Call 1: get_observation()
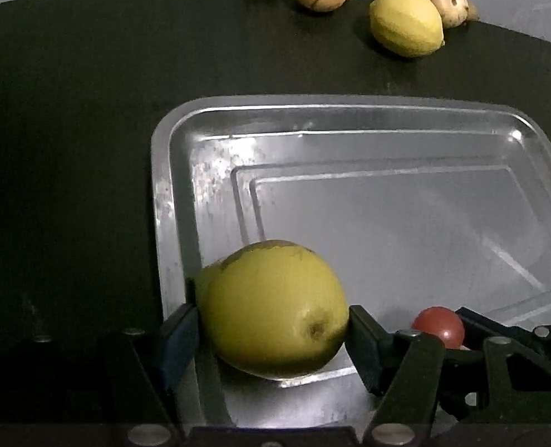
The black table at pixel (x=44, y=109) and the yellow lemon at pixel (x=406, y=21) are 10.3 inches apart.
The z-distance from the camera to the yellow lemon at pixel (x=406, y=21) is 10.8 inches.
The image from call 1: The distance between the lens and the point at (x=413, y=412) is 2.6 inches.
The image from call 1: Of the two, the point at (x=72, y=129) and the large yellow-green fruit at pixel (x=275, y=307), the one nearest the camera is the large yellow-green fruit at pixel (x=275, y=307).
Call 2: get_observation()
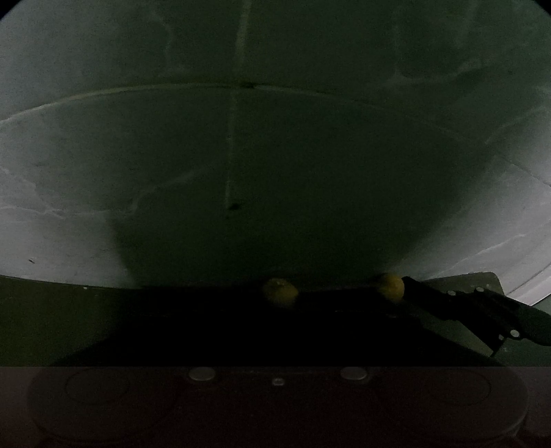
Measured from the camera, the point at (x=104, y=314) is 6.0 inches away.
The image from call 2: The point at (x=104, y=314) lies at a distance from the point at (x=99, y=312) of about 0.2 inches.
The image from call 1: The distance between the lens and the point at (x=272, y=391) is 7.0 inches.
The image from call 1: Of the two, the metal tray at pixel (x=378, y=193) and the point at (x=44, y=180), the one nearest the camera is the point at (x=44, y=180).
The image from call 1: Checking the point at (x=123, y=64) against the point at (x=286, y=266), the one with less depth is the point at (x=286, y=266).
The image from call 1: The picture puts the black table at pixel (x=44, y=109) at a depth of 8.8 inches.
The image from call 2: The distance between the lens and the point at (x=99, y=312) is 5.9 inches.
